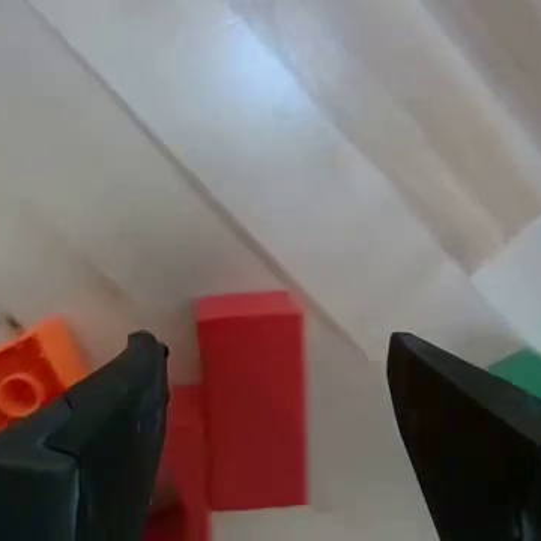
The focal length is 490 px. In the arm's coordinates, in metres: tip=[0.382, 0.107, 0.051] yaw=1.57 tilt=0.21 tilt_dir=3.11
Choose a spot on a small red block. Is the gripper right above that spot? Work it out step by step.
Small red block: at (248, 322)
Going straight down, the gripper lands at: (268, 327)
Gap right in the picture ~ -0.006 m
Gap up in the picture ~ 0.002 m
Picture right, in the arm's axes = (cos(yaw), sin(yaw)) = (cos(1.57), sin(1.57)) = (0.001, 1.000)
Picture up, in the arm's axes = (-sin(yaw), cos(yaw)) = (-1.000, 0.001)
Move = gap right * picture right + gap up * picture up = -0.006 * (0.001, 1.000) + 0.002 * (-1.000, 0.001) = (-0.002, -0.006) m
Target = tip + move = (0.382, 0.107) + (-0.002, -0.006) = (0.380, 0.101) m
Distance to move = sqrt((-0.002)**2 + (-0.006)**2) = 0.006 m
Lined up (within 0.02 m)? 0.006 < 0.02, so yes
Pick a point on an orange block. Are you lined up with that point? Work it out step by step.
Orange block: at (11, 380)
Going straight down, the gripper lands at: (268, 327)
Gap right in the picture ~ -0.074 m
Gap up in the picture ~ -0.017 m
Picture right, in the arm's axes = (cos(yaw), sin(yaw)) = (cos(1.57), sin(1.57)) = (0.001, 1.000)
Picture up, in the arm's axes = (-sin(yaw), cos(yaw)) = (-1.000, 0.001)
Move = gap right * picture right + gap up * picture up = -0.074 * (0.001, 1.000) + (-0.017) * (-1.000, 0.001) = (0.017, -0.074) m
Target = tip + move = (0.382, 0.107) + (0.017, -0.074) = (0.399, 0.033) m
Distance to move = sqrt(0.017**2 + (-0.074)**2) = 0.076 m
Lined up (within 0.02 m)? 0.076 >= 0.02, so no
